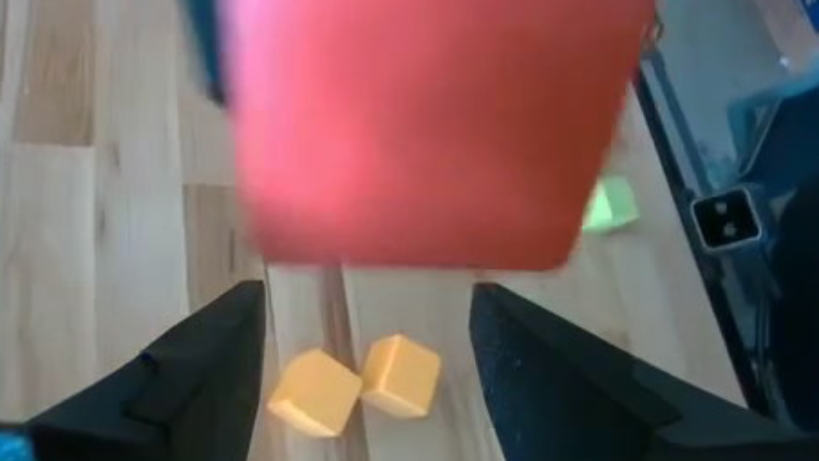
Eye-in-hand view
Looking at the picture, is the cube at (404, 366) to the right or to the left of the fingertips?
right
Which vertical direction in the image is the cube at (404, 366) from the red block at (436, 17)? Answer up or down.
down
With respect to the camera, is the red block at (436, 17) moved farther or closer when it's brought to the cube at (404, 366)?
farther
